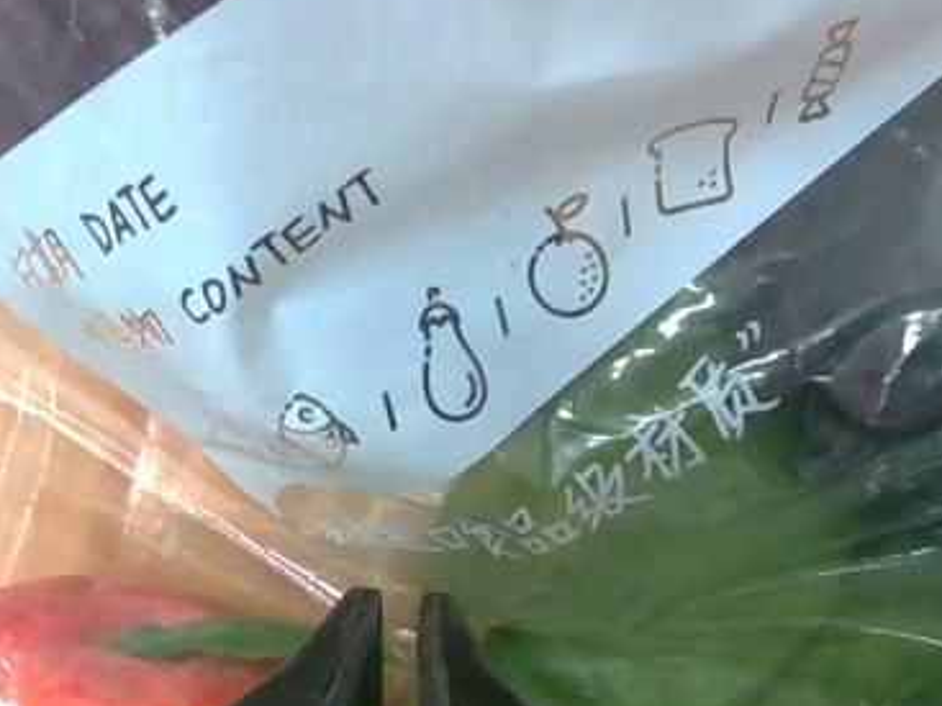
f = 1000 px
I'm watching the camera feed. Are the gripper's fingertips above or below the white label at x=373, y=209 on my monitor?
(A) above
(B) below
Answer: (B) below
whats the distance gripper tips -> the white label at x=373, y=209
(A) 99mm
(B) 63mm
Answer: (B) 63mm
